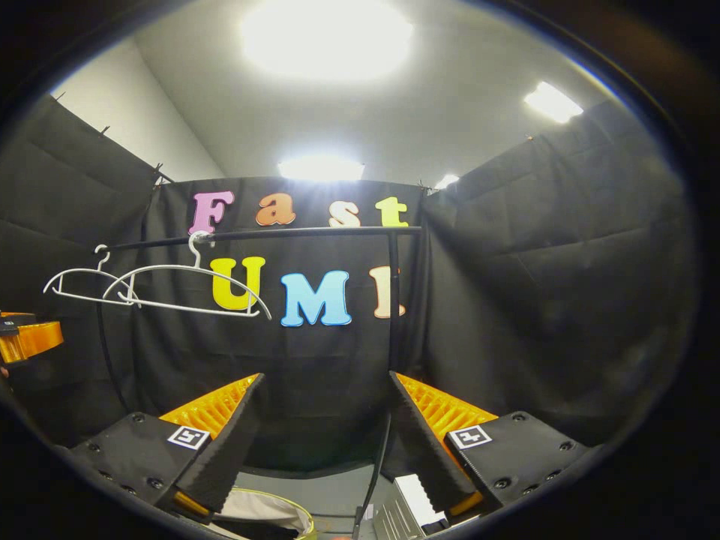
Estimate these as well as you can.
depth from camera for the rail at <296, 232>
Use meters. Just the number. 0.449
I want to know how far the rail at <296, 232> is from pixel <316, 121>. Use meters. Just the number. 2.336
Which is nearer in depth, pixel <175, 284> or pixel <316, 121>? pixel <175, 284>
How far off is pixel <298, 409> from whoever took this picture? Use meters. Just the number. 0.971
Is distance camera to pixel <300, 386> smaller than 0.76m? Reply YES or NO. NO.
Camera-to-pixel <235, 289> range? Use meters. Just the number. 1.110
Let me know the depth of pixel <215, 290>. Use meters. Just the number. 1.085
